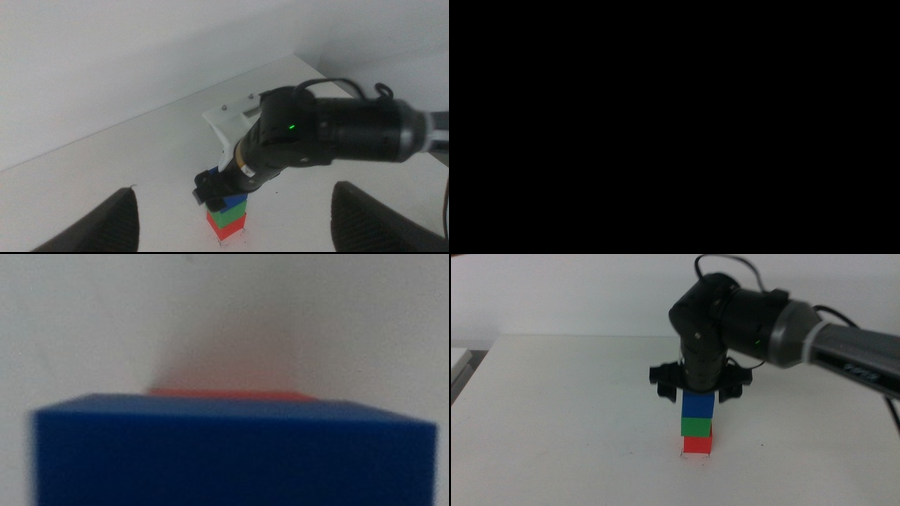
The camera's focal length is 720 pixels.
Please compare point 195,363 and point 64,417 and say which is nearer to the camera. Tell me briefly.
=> That would be point 64,417.
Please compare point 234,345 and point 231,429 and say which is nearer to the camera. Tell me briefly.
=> That would be point 231,429.
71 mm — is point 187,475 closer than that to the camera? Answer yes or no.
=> No.
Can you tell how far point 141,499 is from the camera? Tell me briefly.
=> That's 117 mm.
